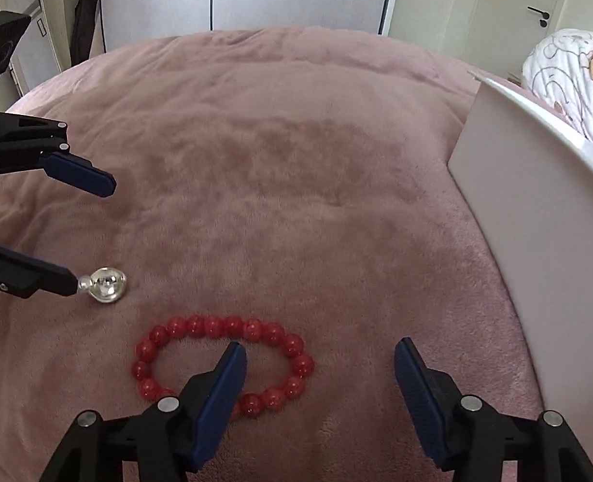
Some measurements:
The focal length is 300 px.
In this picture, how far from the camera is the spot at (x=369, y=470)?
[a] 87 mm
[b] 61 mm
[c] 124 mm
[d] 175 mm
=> a
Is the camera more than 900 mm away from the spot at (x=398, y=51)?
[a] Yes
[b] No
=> b
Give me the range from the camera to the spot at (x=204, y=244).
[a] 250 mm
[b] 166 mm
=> b
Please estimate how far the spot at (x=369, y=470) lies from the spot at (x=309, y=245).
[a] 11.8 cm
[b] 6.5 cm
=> a
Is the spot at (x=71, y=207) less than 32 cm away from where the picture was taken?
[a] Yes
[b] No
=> a
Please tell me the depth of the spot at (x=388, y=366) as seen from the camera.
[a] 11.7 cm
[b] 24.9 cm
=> a
